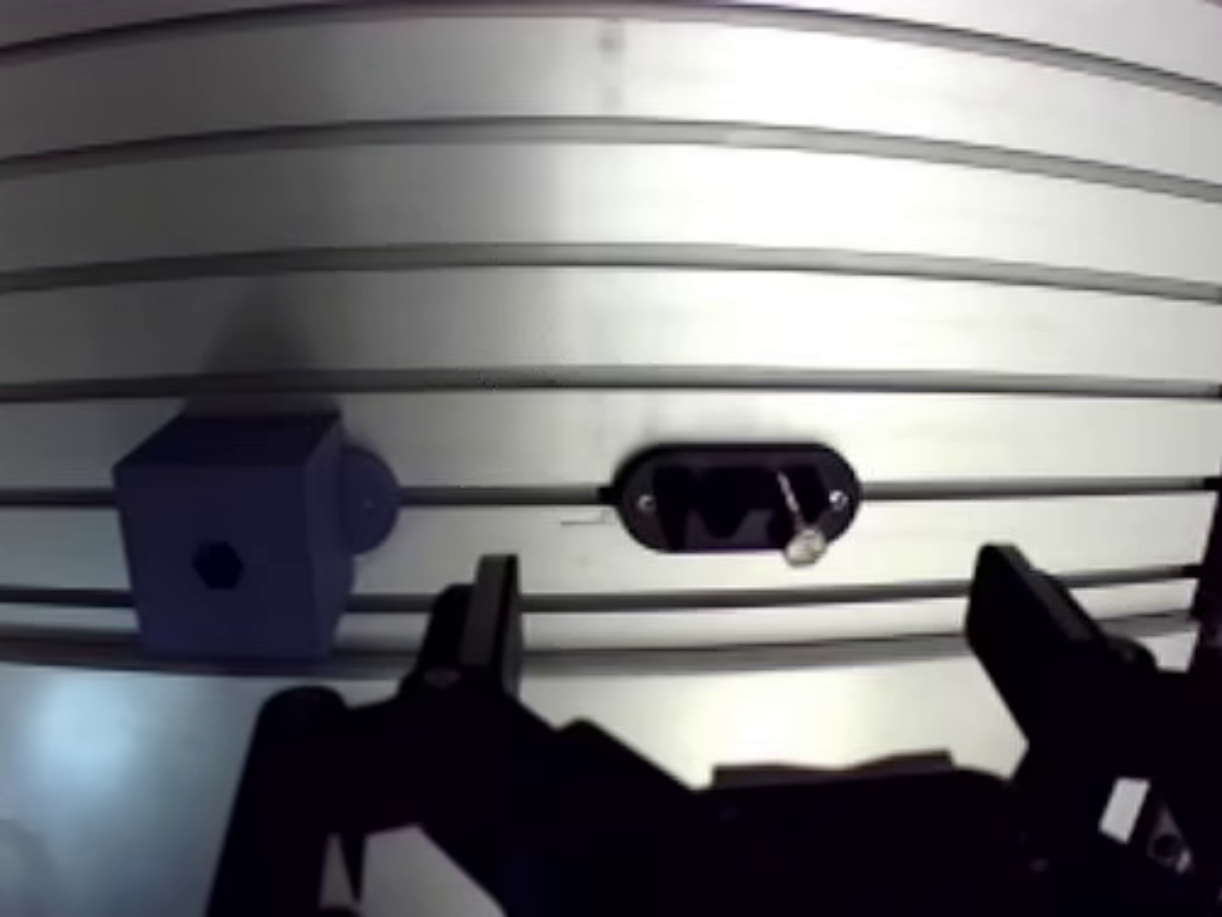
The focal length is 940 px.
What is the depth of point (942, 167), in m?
0.356
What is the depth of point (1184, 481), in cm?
41.6
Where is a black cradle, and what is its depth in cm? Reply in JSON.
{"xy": [679, 498], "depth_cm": 38.1}
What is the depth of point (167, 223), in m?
0.344
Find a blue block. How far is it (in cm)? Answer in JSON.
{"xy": [274, 525], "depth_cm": 31.3}
